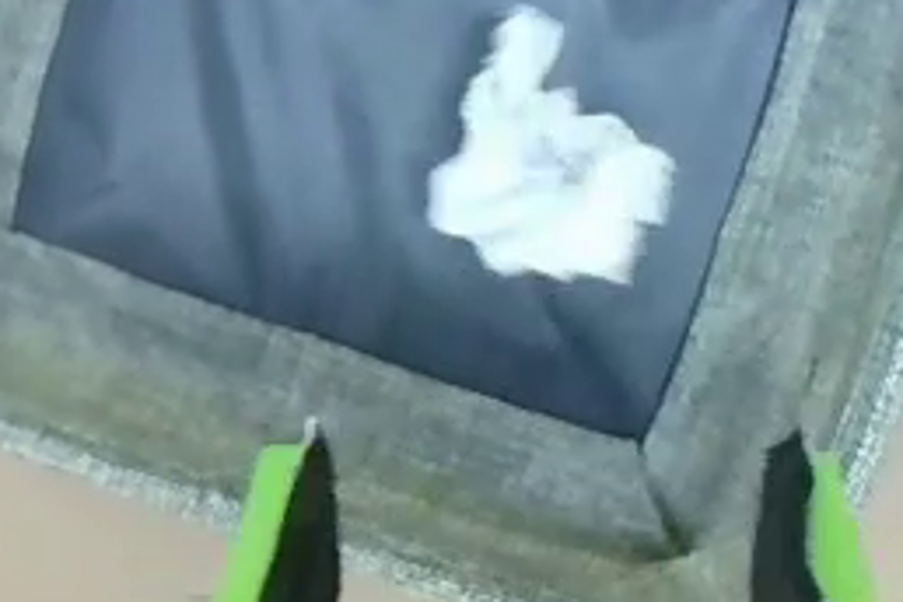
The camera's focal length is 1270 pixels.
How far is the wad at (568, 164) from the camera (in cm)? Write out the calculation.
True size ≈ 6.4 cm
Opposite edges: (461, 115), (667, 211)
Apparent size = √((667 − 461)² + (211 − 115)²) = 227 px
Depth = focal length × true size ÷ apparent size = 1270 × 6.4 ÷ 227 = 35.8 cm
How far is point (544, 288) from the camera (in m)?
0.361
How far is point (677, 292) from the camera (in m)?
0.358
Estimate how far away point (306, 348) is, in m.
0.367
